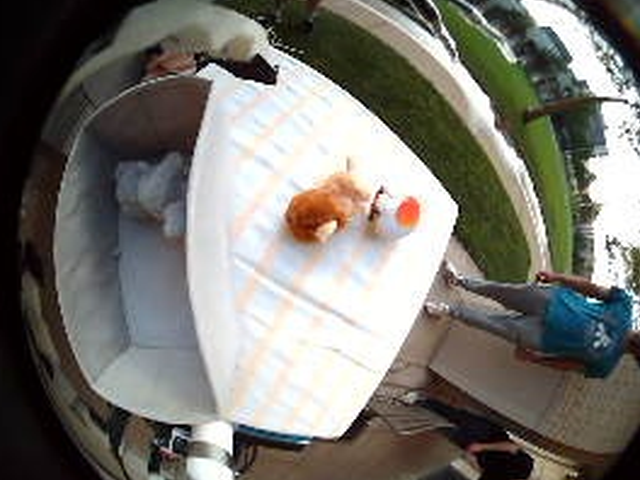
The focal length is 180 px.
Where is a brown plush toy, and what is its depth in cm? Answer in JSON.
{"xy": [323, 209], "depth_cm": 23.9}
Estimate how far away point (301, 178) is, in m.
0.296
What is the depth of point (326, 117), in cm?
30.8
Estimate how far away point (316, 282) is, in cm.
31.2
